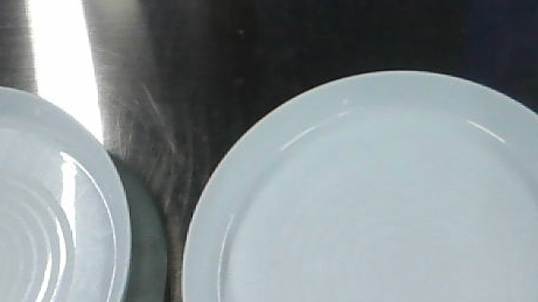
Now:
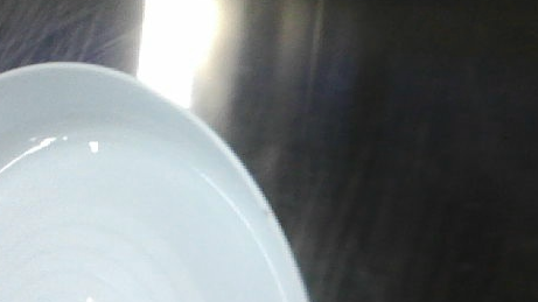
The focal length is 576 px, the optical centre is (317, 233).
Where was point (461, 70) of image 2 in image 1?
out of view
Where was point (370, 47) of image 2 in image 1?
out of view
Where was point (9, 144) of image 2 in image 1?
out of view
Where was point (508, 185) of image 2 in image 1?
[269, 10]
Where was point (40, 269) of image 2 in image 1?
out of view
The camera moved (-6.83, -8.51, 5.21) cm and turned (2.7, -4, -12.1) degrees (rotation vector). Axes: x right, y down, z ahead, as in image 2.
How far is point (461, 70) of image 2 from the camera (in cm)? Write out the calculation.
In image 1: out of view, so can't triangulate
Estimated depth ~ 29.8 cm
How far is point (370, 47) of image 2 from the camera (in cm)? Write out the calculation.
In image 1: out of view, so can't triangulate
Estimated depth ~ 31.0 cm
